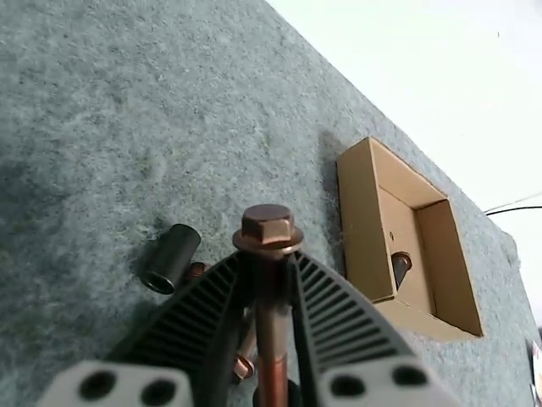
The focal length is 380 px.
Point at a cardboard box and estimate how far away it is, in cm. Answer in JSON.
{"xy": [394, 212], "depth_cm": 39.6}
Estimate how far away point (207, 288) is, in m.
0.11
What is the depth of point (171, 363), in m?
0.08
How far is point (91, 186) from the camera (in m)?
0.18
